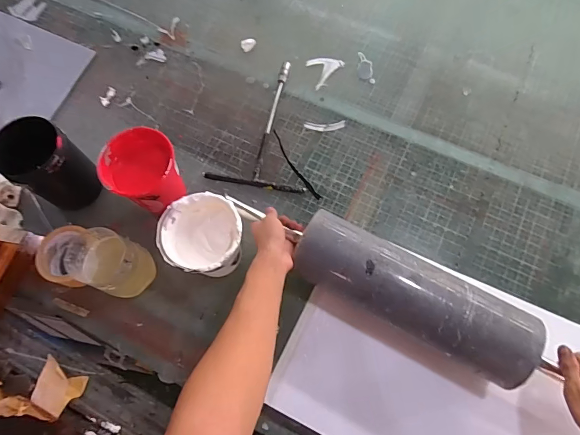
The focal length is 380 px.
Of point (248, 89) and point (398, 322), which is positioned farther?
point (248, 89)

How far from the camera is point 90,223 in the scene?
70.0cm

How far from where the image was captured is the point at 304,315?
0.63 metres

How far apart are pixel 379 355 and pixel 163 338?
362mm

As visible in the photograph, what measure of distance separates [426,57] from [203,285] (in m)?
0.66

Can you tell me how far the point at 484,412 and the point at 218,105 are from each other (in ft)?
2.37

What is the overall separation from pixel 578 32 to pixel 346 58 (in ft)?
1.68

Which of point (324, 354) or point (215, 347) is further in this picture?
point (324, 354)

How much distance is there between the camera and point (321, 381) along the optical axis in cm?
60.1

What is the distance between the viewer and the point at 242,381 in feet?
1.21

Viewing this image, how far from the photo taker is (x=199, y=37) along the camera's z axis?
0.82m

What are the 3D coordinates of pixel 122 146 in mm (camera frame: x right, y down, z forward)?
(-265, -113, 595)

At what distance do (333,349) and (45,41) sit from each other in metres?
0.88

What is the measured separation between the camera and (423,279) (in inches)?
21.12

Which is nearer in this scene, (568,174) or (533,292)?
(533,292)

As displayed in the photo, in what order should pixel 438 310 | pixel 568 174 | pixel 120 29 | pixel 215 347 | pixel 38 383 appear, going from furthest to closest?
pixel 120 29 → pixel 568 174 → pixel 38 383 → pixel 438 310 → pixel 215 347

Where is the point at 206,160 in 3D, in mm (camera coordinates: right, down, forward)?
(-161, -111, 729)

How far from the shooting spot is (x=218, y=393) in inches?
13.92

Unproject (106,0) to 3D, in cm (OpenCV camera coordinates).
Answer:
(-42.0, -49.5, 85.8)

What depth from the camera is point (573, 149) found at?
0.72 metres

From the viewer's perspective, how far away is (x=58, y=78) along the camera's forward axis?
2.571 feet

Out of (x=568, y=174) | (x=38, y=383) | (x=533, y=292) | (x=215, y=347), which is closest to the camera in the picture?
(x=215, y=347)

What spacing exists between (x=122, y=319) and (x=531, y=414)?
2.155 ft
